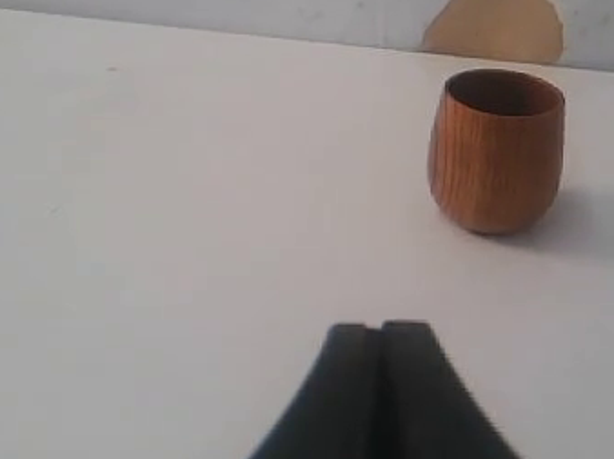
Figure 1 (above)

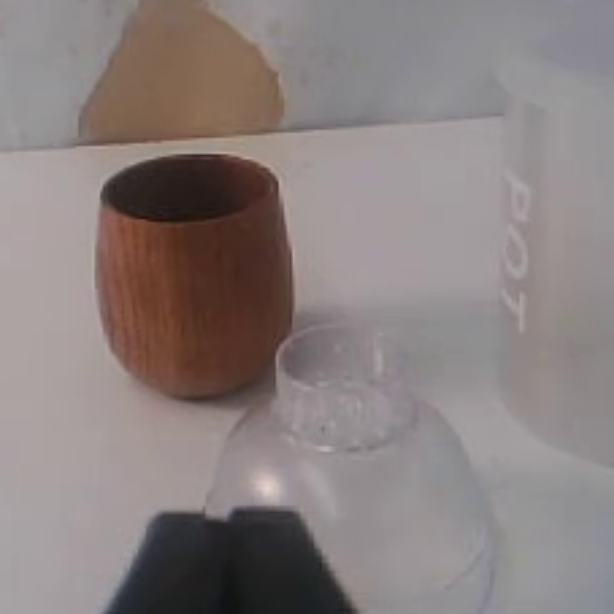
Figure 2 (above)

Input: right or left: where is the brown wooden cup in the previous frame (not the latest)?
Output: right
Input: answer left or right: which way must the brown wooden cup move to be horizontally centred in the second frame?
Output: right
